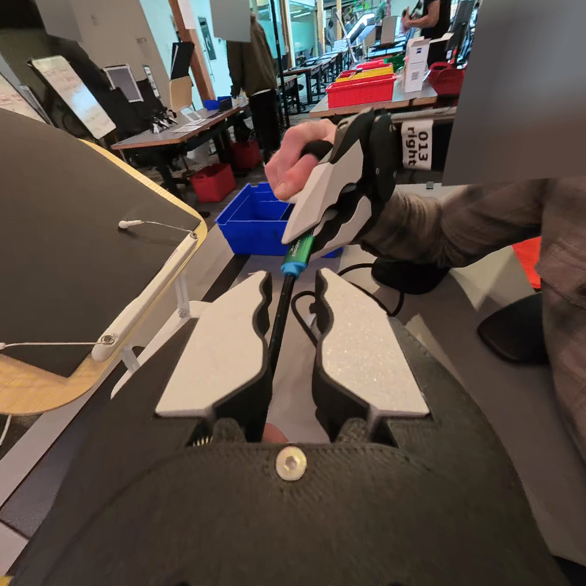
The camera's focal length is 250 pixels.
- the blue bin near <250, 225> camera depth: 549 mm
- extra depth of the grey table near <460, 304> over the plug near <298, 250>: 268 mm
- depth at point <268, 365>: 77 mm
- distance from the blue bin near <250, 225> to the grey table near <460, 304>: 439 mm
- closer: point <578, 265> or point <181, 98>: Point <578, 265>
